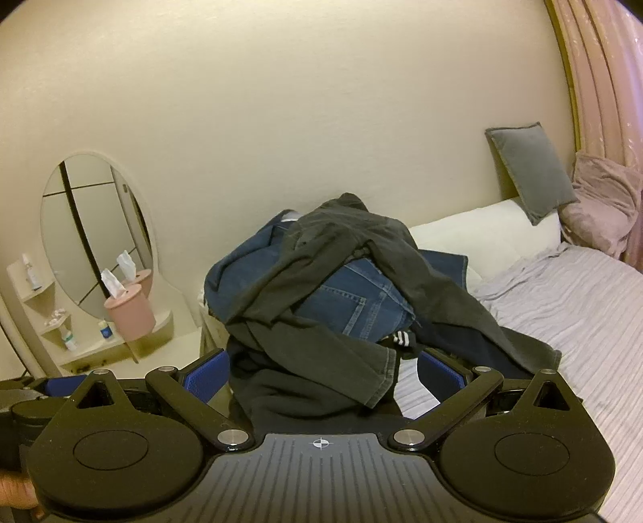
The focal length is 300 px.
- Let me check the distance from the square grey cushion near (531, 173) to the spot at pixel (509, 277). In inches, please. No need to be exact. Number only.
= 17
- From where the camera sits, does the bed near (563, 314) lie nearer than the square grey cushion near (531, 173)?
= yes
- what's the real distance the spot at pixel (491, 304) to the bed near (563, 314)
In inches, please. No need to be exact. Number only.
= 9
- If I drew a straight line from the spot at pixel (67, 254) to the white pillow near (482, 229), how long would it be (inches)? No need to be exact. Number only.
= 52
